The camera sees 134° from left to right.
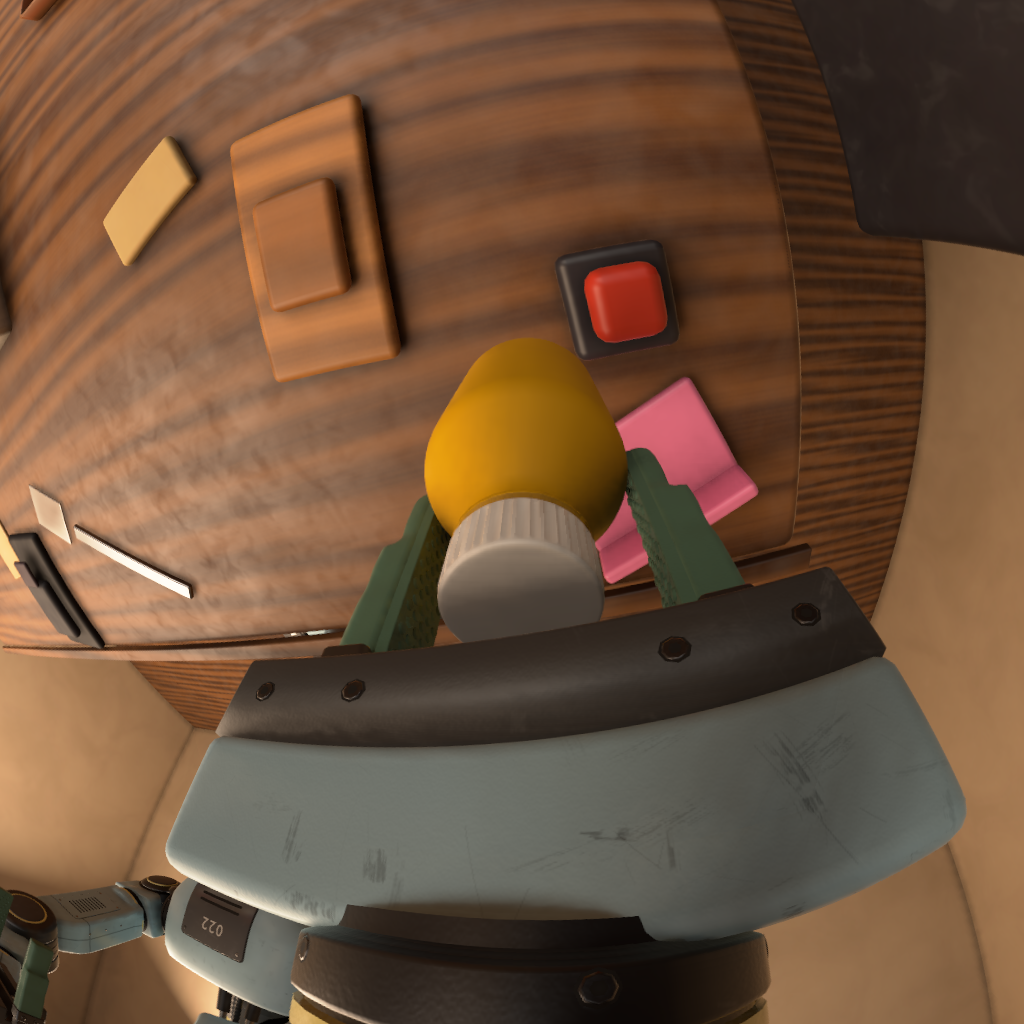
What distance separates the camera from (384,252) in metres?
0.240

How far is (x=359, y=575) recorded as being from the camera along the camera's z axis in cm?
37.9

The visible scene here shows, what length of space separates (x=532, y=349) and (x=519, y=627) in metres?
0.110

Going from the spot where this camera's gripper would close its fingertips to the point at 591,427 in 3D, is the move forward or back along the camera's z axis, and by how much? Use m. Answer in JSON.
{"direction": "back", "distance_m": 0.037}

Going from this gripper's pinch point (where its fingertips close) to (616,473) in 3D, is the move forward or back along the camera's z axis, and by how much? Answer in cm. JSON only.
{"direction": "back", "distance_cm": 3.1}

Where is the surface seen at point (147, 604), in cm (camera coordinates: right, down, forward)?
(-48.6, 12.3, 43.5)

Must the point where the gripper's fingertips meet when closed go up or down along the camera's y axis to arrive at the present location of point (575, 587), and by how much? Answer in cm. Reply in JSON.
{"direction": "down", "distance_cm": 2.0}

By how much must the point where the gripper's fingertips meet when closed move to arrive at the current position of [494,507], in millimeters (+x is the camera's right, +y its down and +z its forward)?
(-12, 5, -63)

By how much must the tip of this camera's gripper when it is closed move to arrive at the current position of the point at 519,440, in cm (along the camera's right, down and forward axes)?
(-0.7, -1.2, -4.5)

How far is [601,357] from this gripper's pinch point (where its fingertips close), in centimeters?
14.9

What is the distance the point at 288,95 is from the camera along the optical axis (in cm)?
17.2

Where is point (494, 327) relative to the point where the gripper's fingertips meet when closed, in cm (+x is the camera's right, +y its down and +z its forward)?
(-2.0, -11.3, 11.3)

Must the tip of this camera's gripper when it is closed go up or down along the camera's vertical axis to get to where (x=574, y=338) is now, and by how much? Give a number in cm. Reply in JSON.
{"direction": "up", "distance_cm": 10.1}

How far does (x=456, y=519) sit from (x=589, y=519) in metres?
0.035

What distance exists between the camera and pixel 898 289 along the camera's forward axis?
784 millimetres

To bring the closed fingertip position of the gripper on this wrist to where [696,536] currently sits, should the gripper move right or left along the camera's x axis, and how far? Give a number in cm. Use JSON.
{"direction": "right", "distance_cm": 3.4}

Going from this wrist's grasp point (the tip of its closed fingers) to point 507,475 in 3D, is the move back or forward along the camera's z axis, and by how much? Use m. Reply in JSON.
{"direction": "back", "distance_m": 0.049}

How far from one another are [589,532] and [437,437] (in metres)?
0.055

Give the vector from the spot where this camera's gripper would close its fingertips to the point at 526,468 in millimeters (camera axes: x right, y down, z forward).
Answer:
(-5, -5, -49)

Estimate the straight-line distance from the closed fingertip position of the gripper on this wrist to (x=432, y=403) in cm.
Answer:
17.0
